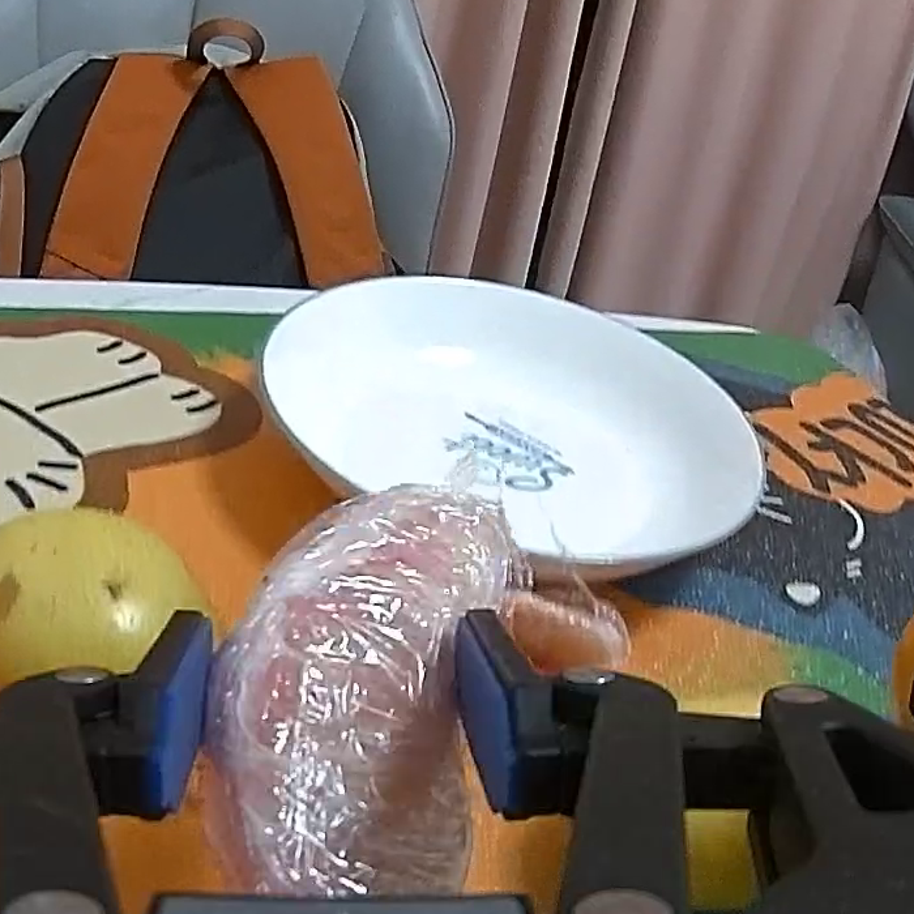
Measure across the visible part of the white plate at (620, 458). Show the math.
Real size ≈ 20.0 cm
Edges: (273, 329), (755, 507)
Size in the image = √((755 − 273)² + (507 − 329)²) = 514 px
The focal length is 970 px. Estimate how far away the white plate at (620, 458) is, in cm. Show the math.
Depth = focal length × real size ÷ size in the image = 970 × 20.0 ÷ 514 = 37.7 cm
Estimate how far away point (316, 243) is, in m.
0.71
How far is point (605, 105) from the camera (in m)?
1.57
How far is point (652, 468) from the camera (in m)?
0.40
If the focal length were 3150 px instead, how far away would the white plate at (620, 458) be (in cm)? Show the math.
Depth = focal length × real size ÷ size in the image = 3150 × 20.0 ÷ 514 = 122.6 cm
